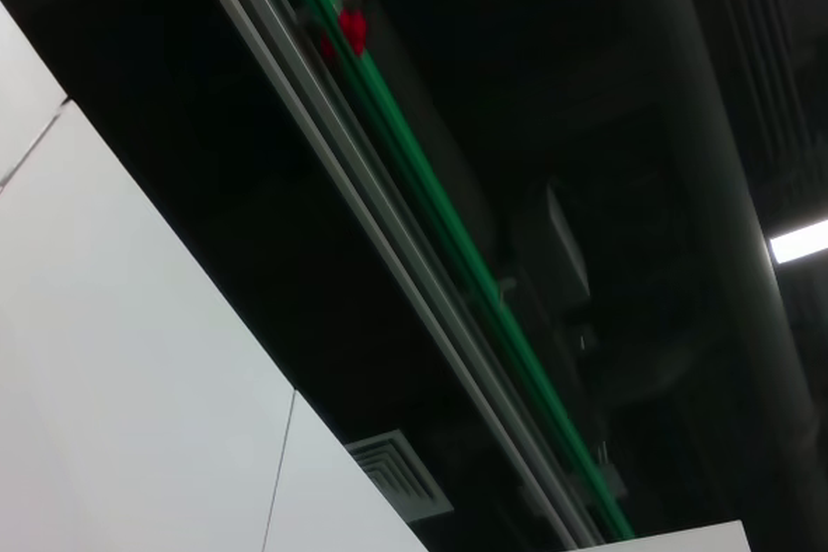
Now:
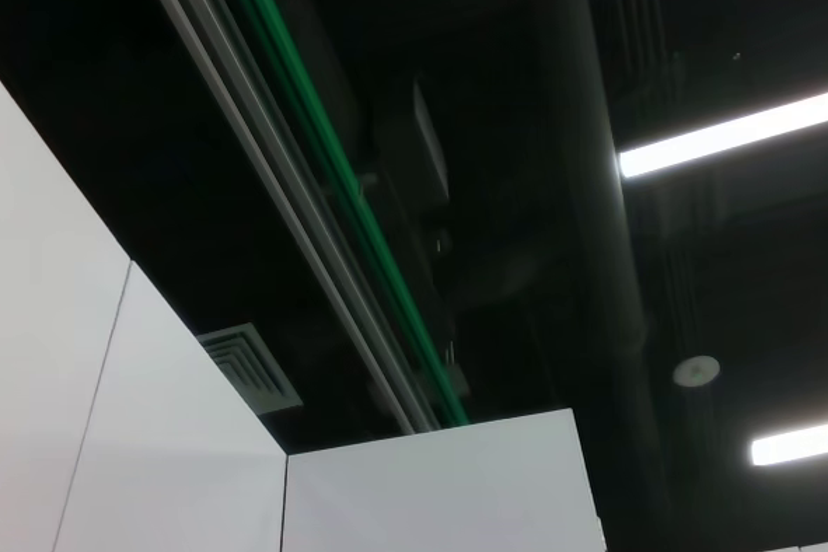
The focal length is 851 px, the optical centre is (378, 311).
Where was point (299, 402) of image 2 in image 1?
[449, 508]
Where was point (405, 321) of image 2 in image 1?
[553, 422]
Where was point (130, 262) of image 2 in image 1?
[294, 392]
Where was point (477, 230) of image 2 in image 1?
[622, 325]
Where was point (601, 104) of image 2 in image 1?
[744, 192]
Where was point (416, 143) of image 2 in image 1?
[553, 245]
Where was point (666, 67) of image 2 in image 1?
[810, 150]
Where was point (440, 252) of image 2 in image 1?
[585, 350]
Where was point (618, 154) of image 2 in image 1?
[767, 240]
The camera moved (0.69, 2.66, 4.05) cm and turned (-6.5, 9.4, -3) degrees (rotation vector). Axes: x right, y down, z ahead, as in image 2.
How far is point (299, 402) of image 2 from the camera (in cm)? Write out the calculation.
Same point in image 1: (449, 508)
Lens distortion: small
Corrected for the turn = (449, 508) rotated by (6.5, -9.4, 3) degrees = (301, 408)
Disparity in y = 408 - 402 = 6 px, too small to triangulate
Depth ≈ 325.0 cm
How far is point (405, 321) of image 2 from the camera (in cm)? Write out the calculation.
Same point in image 1: (553, 422)
Lens distortion: small
Corrected for the turn = (553, 422) rotated by (6.5, -9.4, 3) degrees = (407, 329)
Disparity in y = 329 - 321 = 8 px, too small to triangulate
Depth ≈ 283.1 cm
